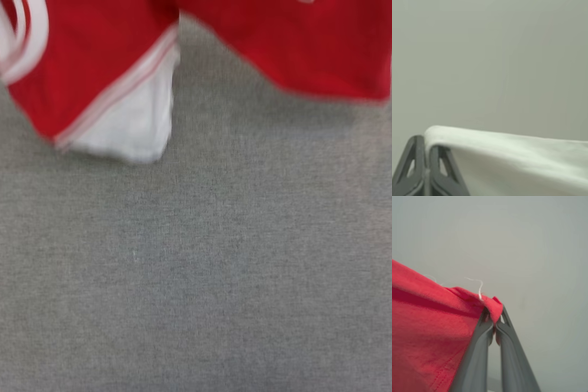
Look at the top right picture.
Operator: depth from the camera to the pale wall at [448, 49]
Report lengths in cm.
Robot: 43.5
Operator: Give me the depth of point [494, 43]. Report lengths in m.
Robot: 0.467
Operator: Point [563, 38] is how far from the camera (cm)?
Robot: 52.1
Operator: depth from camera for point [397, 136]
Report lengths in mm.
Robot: 389
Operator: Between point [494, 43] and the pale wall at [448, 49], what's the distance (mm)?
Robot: 80
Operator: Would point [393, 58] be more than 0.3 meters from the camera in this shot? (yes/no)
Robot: yes
